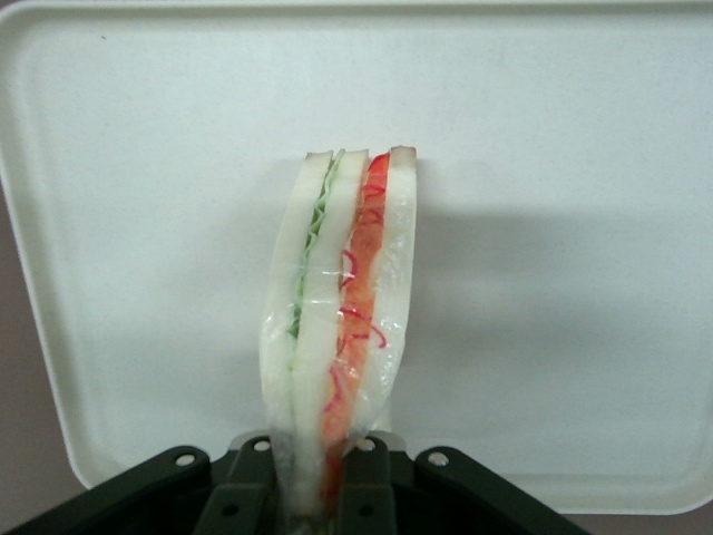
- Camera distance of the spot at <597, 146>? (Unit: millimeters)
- 200 millimeters
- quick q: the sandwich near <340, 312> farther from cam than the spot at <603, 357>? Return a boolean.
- False
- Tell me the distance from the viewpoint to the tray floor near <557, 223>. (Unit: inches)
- 8.3 inches
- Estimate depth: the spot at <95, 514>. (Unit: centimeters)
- 9.1 centimeters
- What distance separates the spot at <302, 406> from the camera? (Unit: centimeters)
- 11.4 centimeters
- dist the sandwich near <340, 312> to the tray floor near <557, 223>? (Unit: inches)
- 5.5 inches
